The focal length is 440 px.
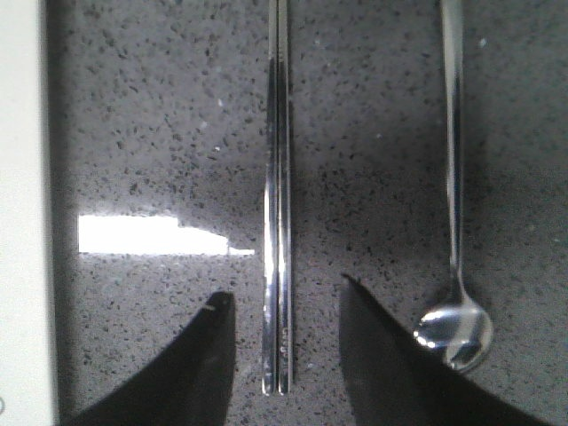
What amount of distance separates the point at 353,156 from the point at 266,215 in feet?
0.15

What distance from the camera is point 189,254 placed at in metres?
0.20

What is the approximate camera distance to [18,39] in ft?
0.59

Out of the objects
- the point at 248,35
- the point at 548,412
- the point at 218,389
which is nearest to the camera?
the point at 218,389

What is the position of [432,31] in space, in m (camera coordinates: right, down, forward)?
(0.064, -0.072, 0.186)

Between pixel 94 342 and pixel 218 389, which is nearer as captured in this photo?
pixel 218 389

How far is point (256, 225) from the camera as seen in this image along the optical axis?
0.20 m

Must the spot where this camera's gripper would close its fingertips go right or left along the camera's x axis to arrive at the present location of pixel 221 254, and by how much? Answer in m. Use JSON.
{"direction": "left", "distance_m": 0.030}

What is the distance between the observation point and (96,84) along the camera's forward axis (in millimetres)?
186

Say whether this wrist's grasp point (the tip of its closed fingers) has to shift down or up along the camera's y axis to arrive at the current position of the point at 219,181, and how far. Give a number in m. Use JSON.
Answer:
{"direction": "up", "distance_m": 0.041}

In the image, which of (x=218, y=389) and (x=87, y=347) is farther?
(x=87, y=347)

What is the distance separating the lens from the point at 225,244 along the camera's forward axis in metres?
0.20

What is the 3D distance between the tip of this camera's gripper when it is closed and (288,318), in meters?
0.09

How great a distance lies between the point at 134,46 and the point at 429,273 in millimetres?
163

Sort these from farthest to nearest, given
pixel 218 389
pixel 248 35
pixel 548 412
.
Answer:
pixel 548 412, pixel 248 35, pixel 218 389

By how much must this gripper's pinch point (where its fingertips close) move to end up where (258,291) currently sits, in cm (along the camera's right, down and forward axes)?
(-1.3, 0.9, 8.4)

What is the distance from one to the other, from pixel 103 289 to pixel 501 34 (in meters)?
0.21

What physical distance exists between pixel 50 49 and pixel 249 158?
3.69 inches

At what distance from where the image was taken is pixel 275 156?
0.19m

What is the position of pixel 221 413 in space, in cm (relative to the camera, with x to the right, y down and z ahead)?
(-1.3, 4.5, 9.5)

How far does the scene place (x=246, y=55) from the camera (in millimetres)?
186

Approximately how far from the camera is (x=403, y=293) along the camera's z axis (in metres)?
0.20

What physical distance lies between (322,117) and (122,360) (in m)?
0.14

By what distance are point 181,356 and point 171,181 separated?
0.396ft

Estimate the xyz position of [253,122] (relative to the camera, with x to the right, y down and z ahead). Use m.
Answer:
(-0.012, -0.035, 0.189)

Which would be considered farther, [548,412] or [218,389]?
[548,412]

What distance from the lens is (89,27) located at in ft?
0.60
